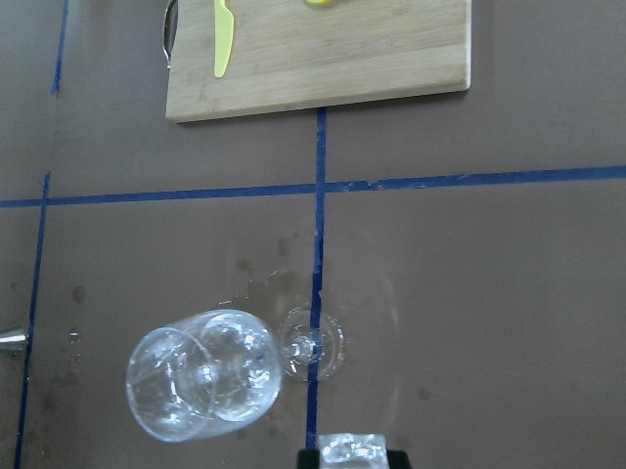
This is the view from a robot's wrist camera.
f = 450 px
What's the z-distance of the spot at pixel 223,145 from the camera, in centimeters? That's 50.2 cm.
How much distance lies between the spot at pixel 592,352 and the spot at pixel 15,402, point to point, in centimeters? My estimate is 65.7 cm.
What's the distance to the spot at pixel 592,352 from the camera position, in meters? I'd estimate 0.345 m.
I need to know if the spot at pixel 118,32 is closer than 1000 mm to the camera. yes
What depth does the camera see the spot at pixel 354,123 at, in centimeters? Roughly 44.4 cm.
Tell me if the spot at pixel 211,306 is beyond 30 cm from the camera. yes
